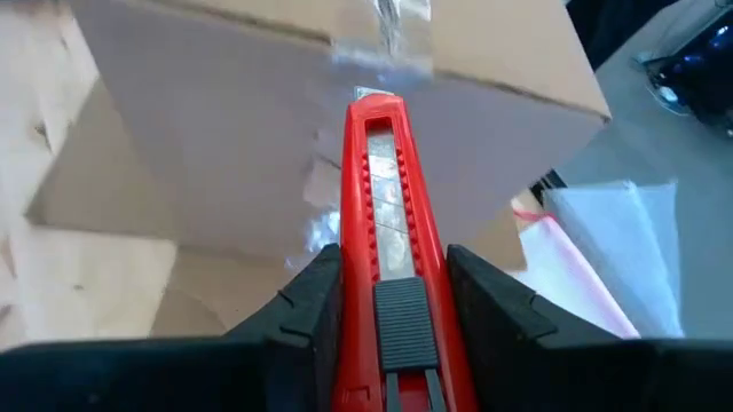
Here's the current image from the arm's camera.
What distance separates the spot at (340, 343) from the camera, in cm?
8.5 centimetres from the camera.
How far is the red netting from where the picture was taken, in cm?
I'd need a view that shows the red netting, and this one doesn't.
Give the depth of the spot at (449, 333) relative to the camera. I need it in cm.
I'd say 8.5 centimetres.
Please determine whether the spot at (686, 60) is closer to the camera than the red knife. Return a boolean.
false
